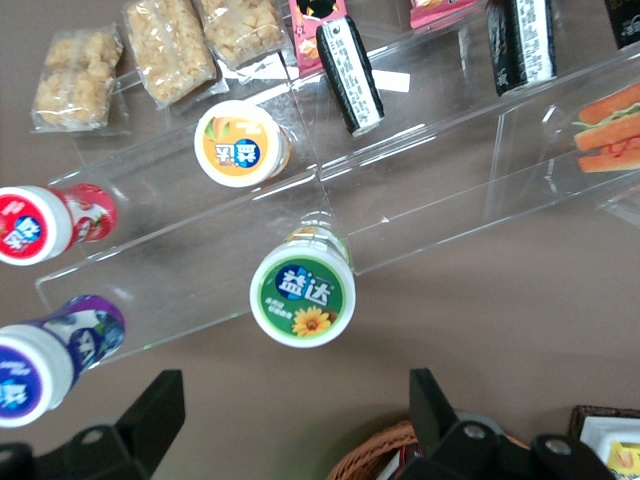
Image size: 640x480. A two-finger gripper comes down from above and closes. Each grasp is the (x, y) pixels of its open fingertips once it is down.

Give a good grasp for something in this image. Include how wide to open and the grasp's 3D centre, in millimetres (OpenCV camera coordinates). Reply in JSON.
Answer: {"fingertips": [[236, 198], [260, 94]], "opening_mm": 76, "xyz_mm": [-55, -67, 276]}

